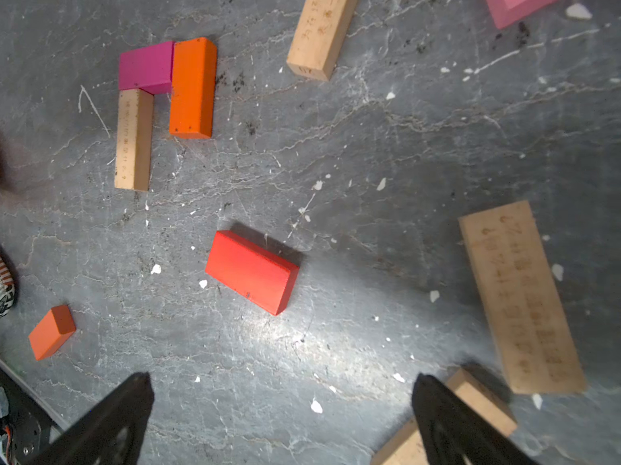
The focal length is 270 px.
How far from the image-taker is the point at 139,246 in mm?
226

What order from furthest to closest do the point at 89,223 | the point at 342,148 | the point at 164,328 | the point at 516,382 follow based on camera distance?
the point at 89,223, the point at 164,328, the point at 342,148, the point at 516,382

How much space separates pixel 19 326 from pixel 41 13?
0.346 metres

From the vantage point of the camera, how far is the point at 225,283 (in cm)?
17.7

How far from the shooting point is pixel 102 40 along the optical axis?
238mm

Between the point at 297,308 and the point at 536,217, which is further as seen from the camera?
the point at 297,308

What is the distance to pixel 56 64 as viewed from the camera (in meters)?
0.264

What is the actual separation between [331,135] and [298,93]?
0.035 meters

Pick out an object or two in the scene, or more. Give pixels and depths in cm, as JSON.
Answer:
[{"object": "red block", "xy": [251, 271], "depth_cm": 17.0}]

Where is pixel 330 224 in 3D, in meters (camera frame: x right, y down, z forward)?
(0.011, -0.005, 0.168)

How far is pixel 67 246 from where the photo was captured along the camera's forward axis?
0.265 meters

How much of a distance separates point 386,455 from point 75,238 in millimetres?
323

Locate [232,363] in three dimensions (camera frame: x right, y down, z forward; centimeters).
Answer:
(-5.8, 9.0, 19.5)

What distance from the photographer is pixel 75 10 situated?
251 millimetres

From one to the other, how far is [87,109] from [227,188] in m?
0.187

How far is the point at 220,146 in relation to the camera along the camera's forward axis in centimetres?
19.4

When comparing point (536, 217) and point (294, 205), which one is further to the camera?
point (294, 205)

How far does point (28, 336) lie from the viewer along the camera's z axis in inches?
11.76
